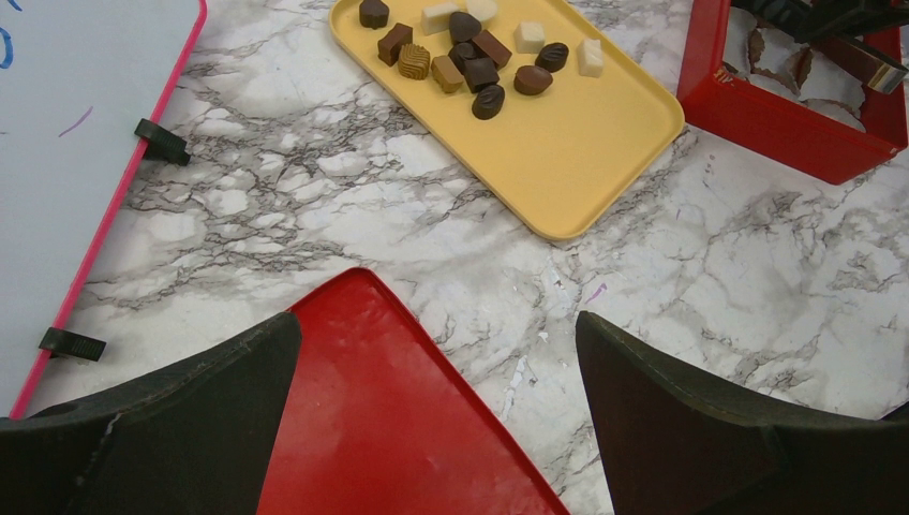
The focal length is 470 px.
When the yellow tray at [572, 140] and the red box at [733, 109] are compared, the object closer to the robot's fingertips is the yellow tray.
If the robot picked up the red box at [733, 109], it would carry it to the chocolate at [490, 99] by moving it to the left in the frame.
